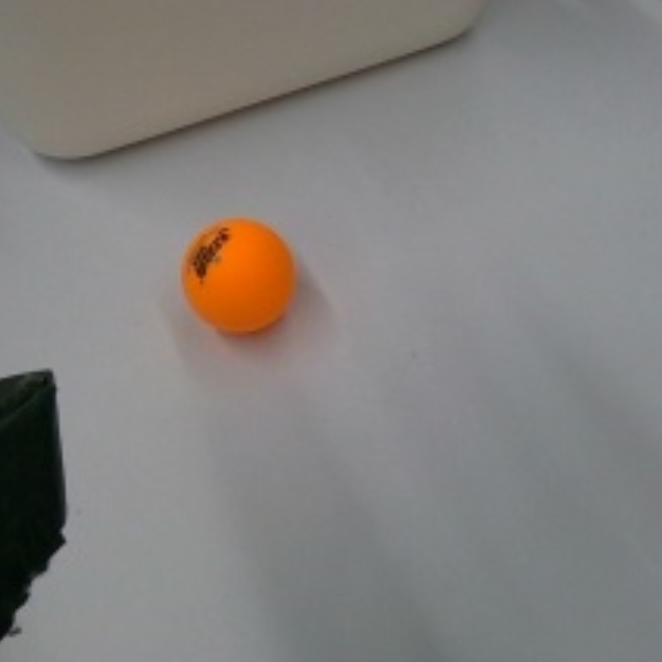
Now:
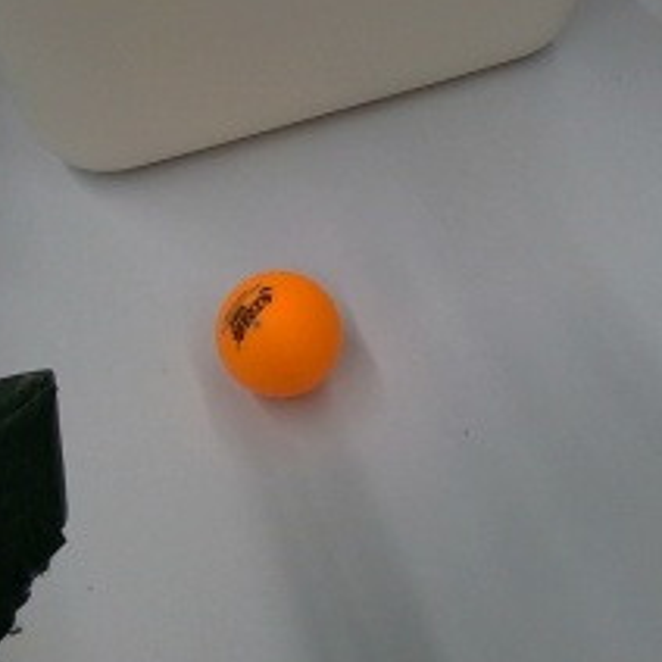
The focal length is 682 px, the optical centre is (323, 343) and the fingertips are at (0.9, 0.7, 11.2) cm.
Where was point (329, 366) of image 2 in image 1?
[285, 303]
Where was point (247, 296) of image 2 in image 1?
[207, 238]
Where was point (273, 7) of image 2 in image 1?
out of view
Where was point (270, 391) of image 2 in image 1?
[231, 326]
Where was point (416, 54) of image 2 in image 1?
[349, 39]
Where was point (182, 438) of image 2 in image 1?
[155, 377]
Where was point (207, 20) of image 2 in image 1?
[158, 8]
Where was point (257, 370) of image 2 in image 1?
[219, 304]
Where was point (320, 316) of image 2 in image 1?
[275, 257]
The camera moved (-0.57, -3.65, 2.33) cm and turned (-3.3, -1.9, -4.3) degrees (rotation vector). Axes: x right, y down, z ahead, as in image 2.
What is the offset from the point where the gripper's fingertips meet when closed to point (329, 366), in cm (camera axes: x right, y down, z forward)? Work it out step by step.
Match in image 1: (285, 303)
Lens distortion: small
Corrected for the turn = (285, 303) rotated by (3.3, 1.9, 4.3) degrees = (312, 262)
Disparity in y = 262 - 366 = -104 px
Pixels from centre = 262 - 343 = -81 px
Depth = (focal length * move down - pixels from centre * move ahead) / disparity = (682 * (-3.65) - (-81) * 2.33) / (-104) = (-2489.3 - (-188.73)) / (-104) = -2300.57 / (-104) = 22.1 cm
Right of the camera = (x - centre x) * depth / focal length = (329 - 323) * 22.1 / 682 = 0.2 cm
Down from the camera = (y - centre y) * depth / focal length = (366 - 343) * 22.1 / 682 = 0.7 cm
From the fingertips = (right, down, depth) - fingertips = (0.2, 0.7, 22.1) - (0.9, 0.7, 11.2) = (-0.7, 0.0, 10.9) cm
Is that point where the fingertips would close? no
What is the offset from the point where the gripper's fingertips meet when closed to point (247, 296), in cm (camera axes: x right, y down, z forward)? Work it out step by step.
Match in image 1: (207, 238)
Lens distortion: small
Corrected for the turn = (207, 238) rotated by (3.3, 1.9, 4.3) degrees = (239, 190)
Disparity in y = 190 - 296 = -106 px
Pixels from centre = 190 - 343 = -153 px
Depth = (focal length * move down - pixels from centre * move ahead) / disparity = (682 * (-3.65) - (-153) * 2.33) / (-106) = (-2489.3 - (-356.49)) / (-106) = -2132.81 / (-106) = 20.1 cm
Right of the camera = (x - centre x) * depth / focal length = (247 - 323) * 20.1 / 682 = -2.2 cm
Down from the camera = (y - centre y) * depth / focal length = (296 - 343) * 20.1 / 682 = -1.4 cm
From the fingertips = (right, down, depth) - fingertips = (-2.2, -1.4, 20.1) - (0.9, 0.7, 11.2) = (-3.1, -2.1, 8.9) cm
Is that point where the fingertips would close? no
